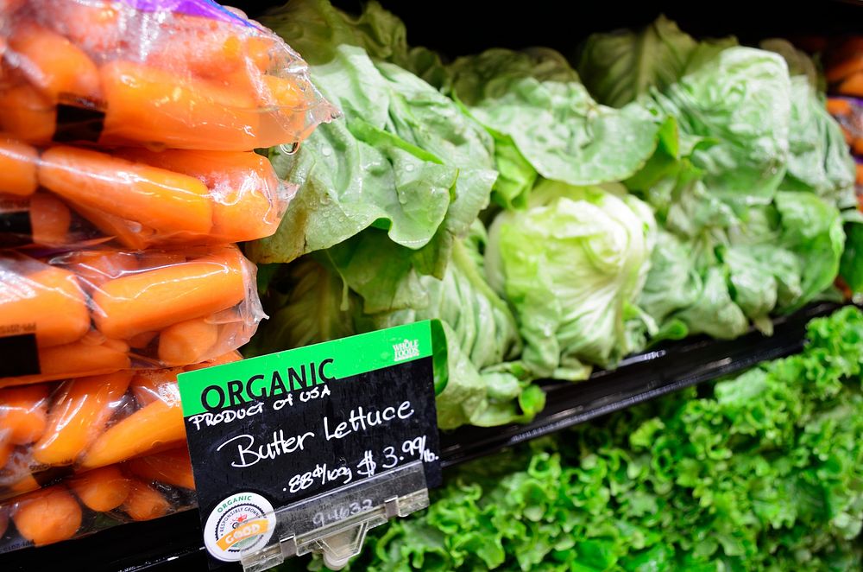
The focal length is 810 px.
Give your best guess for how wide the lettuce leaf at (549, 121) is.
10.5 cm
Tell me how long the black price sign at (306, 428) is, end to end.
12.2 cm
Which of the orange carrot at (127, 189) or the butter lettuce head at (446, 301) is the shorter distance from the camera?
the orange carrot
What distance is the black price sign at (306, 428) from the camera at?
38.1 cm
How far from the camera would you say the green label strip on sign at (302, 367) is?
37.2 cm
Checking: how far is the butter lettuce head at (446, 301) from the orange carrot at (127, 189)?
23.3 cm
